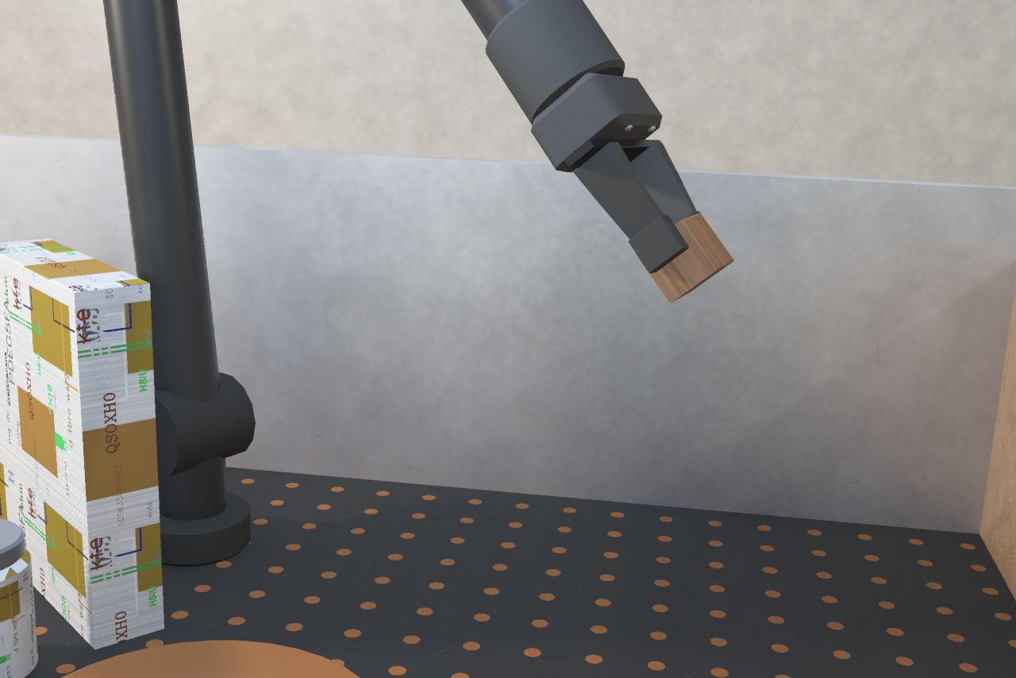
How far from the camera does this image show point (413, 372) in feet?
3.977

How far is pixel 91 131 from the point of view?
2952 millimetres

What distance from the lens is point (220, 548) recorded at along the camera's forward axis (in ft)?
3.432

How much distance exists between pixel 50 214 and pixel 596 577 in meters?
0.650

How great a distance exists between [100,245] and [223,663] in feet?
1.748

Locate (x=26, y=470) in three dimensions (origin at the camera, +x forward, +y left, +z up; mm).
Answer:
(969, 379, -104)

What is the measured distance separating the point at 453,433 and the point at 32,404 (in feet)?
1.388

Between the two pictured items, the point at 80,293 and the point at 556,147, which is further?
the point at 80,293

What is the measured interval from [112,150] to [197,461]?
1.168 ft

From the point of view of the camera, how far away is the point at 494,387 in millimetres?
1204

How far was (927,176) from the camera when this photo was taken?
2.990m

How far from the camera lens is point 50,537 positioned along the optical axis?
947mm

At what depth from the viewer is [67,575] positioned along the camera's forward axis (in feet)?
3.042

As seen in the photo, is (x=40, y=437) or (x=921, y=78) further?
(x=921, y=78)

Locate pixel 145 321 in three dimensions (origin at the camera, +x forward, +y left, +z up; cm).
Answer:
(87.2, 25.7, 1.2)

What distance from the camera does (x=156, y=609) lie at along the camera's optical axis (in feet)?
3.049

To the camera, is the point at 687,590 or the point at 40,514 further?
the point at 687,590
